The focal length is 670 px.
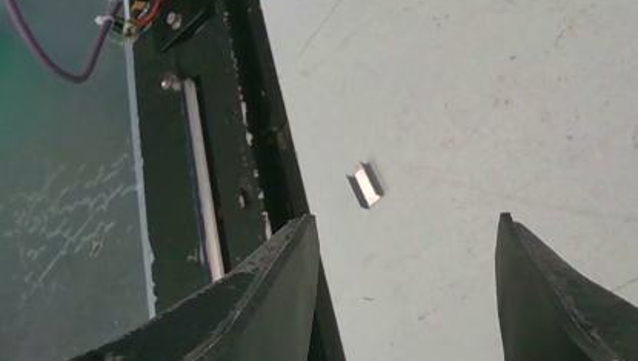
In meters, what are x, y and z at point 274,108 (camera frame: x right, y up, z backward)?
(-0.030, 0.052, -0.484)

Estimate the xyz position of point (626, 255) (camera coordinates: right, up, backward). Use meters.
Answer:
(0.136, -0.034, -0.279)

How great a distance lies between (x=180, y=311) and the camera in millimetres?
98

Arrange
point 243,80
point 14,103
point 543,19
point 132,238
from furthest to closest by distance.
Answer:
point 14,103
point 132,238
point 243,80
point 543,19

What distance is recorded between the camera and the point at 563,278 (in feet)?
0.34

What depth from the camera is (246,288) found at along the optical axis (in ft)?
0.34

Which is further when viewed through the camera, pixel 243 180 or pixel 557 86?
pixel 243 180

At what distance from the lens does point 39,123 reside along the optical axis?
0.72 metres

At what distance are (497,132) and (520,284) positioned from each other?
23.9 centimetres

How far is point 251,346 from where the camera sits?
3.59 inches

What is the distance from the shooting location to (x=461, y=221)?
343 millimetres

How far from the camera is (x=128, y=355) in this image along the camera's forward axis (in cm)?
8.0

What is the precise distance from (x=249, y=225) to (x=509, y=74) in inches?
8.07

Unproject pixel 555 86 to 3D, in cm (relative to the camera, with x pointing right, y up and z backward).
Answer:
(12.1, 4.8, -32.4)

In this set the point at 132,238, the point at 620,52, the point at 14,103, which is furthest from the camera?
the point at 14,103

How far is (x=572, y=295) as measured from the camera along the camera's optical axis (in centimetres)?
9.5

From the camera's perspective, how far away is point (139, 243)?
0.54m

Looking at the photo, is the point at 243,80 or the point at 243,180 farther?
the point at 243,80

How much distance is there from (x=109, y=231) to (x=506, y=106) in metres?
0.36

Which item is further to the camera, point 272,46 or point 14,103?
point 14,103

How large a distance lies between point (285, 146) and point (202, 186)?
0.253ft
